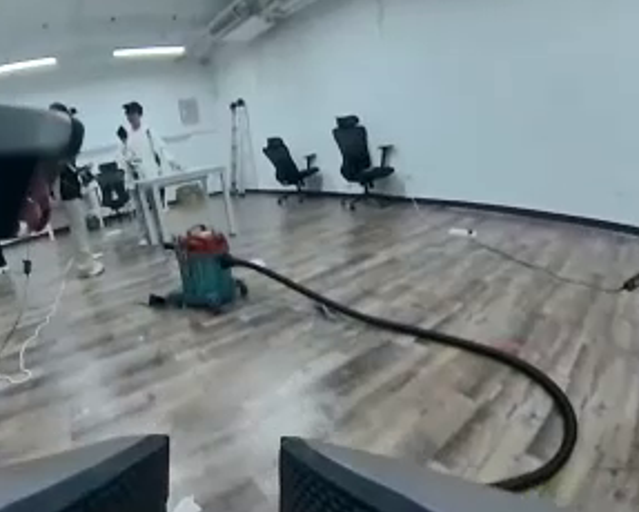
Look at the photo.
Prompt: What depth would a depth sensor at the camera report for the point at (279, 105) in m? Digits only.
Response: 5.39

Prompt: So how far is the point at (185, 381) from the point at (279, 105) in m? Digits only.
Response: 5.14

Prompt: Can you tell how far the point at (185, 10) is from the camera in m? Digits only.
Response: 4.33

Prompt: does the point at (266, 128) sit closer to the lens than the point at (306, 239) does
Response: No

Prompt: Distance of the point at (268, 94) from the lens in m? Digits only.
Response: 5.48

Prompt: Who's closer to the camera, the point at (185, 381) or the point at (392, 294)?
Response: point at (185, 381)

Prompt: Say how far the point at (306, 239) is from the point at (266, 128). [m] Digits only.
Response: 3.49

